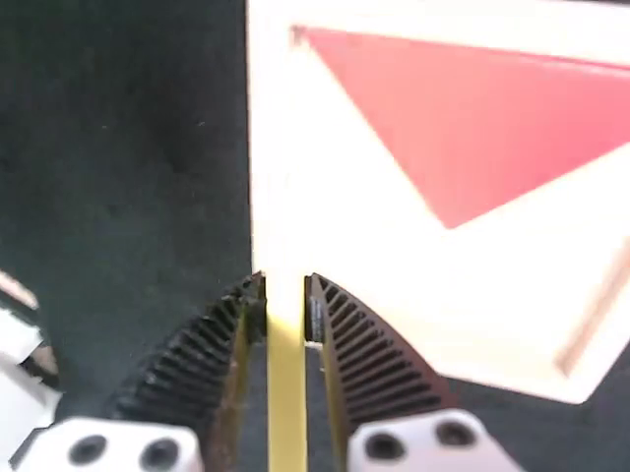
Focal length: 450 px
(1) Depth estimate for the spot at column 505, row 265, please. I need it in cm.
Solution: 14.8 cm
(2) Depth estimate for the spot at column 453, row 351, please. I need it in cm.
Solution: 16.9 cm
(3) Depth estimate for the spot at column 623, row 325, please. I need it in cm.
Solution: 14.6 cm
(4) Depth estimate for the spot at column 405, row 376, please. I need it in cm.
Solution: 9.1 cm
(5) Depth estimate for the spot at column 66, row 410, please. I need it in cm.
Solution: 25.5 cm
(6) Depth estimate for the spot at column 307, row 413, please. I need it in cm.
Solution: 21.5 cm
